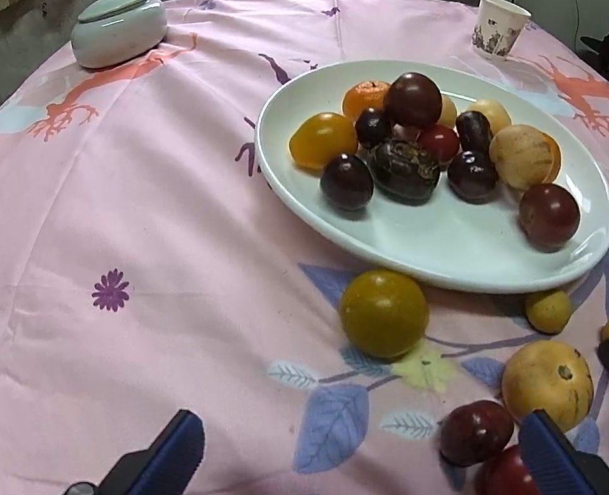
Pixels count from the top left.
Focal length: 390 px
closer to camera: the point at (571, 247) or the point at (213, 137)?
(A) the point at (213, 137)
(B) the point at (571, 247)
(B)
hey which is further back, the point at (531, 315) or the point at (430, 427)
(A) the point at (531, 315)
(B) the point at (430, 427)
(A)
How far is the point at (492, 383) from me, looking through this camera?
(A) 16.5 cm
(B) 7.9 cm
(C) 34.5 cm
(D) 71.9 cm
(A)
Next: depth of the point at (219, 220) minus depth of the point at (305, 212).
(A) 1.5 cm
(B) 4.5 cm
(C) 2.1 cm
(D) 3.1 cm
(B)
